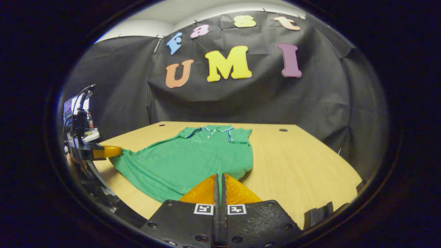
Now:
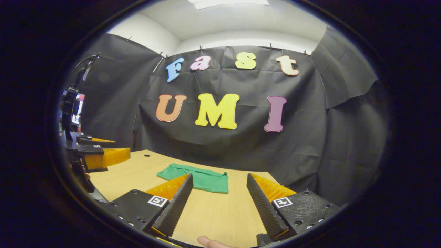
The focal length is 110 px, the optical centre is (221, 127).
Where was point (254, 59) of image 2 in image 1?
[252, 19]
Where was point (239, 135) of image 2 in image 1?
[257, 82]
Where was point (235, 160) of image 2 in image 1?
[257, 113]
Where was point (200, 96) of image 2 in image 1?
[206, 55]
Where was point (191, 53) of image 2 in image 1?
[188, 27]
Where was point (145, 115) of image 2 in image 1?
[156, 88]
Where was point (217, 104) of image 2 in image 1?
[226, 57]
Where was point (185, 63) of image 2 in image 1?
[184, 35]
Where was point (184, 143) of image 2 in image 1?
[200, 104]
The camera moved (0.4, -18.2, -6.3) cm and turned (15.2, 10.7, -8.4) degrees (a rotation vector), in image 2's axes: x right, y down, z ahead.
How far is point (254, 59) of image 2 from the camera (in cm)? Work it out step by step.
Same point in image 1: (252, 19)
Lens distortion: too large to triangulate
Depth: about 85.0 cm
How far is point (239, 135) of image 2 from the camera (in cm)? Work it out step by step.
Same point in image 1: (257, 82)
Lens distortion: too large to triangulate
Depth: about 82.2 cm
